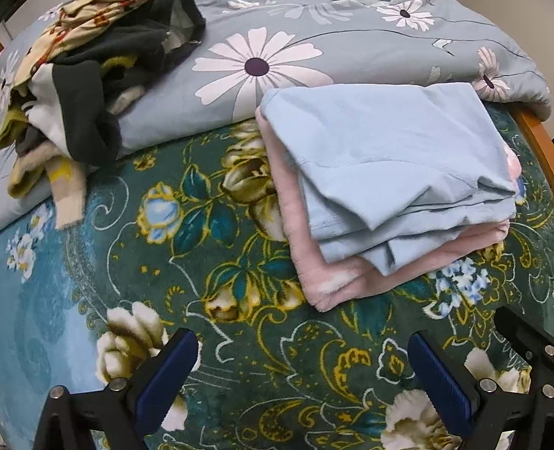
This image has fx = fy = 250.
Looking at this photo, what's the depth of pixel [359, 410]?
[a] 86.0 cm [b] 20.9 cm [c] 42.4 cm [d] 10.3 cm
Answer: b
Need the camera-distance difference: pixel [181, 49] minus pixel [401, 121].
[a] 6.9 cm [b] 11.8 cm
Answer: b
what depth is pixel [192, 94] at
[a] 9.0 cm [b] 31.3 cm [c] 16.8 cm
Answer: b
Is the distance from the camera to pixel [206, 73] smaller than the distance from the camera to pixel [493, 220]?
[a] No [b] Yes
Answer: a
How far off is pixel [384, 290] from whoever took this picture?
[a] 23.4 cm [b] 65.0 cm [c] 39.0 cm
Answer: a
